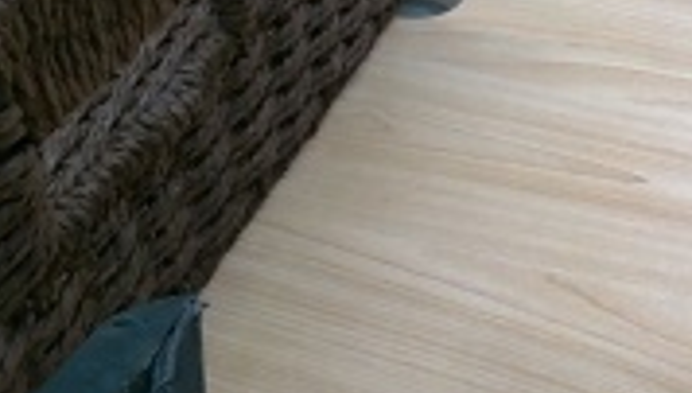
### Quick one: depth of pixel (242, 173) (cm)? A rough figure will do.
about 26cm

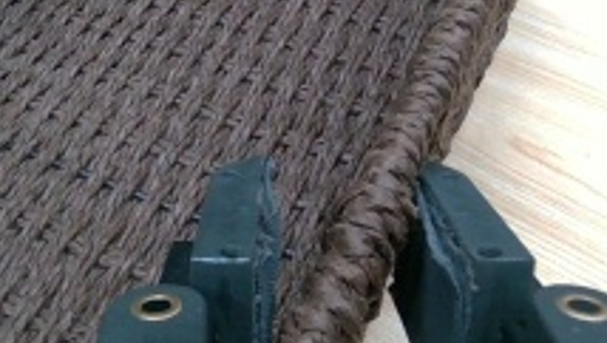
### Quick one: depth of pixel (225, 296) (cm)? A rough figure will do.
about 7cm

